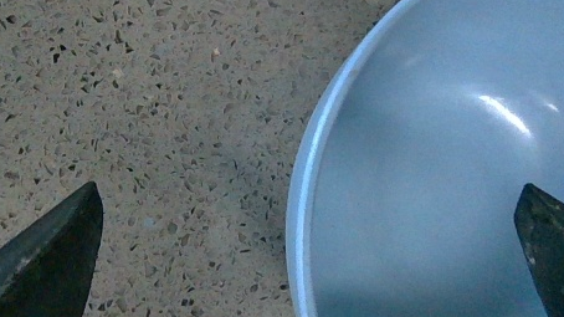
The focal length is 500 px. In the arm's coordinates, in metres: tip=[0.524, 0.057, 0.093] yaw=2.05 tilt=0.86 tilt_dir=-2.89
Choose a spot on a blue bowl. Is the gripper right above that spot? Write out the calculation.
Blue bowl: at (504, 77)
Where the gripper would land: (301, 201)
Error right in the picture: about 0.079 m
Error up in the picture: about 0.044 m
Picture right, in the arm's axes = (cos(yaw), sin(yaw)) = (cos(2.05), sin(2.05)) = (-0.461, 0.887)
Picture up, in the arm's axes = (-sin(yaw), cos(yaw)) = (-0.887, -0.461)
Move = error right * picture right + error up * picture up = 0.079 * (-0.461, 0.887) + 0.044 * (-0.887, -0.461) = (-0.075, 0.050) m
Target = tip + move = (0.524, 0.057) + (-0.075, 0.050) = (0.449, 0.107) m
Distance to move = sqrt((-0.075)^2 + 0.050^2) = 0.090 m
Lined up (within 0.02 m)? 0.090 >= 0.02, so no
